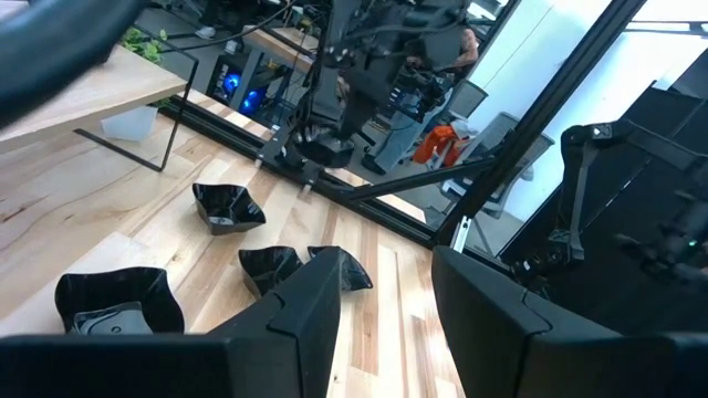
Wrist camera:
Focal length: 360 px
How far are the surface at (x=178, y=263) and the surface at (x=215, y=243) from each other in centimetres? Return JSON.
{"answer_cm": 6}
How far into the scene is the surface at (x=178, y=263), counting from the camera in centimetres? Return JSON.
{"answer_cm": 42}
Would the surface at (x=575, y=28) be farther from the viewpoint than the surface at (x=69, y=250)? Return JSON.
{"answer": true}
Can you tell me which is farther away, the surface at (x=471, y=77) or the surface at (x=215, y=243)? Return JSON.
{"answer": "surface at (x=471, y=77)"}
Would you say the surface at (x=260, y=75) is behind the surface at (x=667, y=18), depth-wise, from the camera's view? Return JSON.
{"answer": false}
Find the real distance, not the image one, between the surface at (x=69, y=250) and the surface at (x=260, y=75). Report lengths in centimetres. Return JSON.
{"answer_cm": 231}
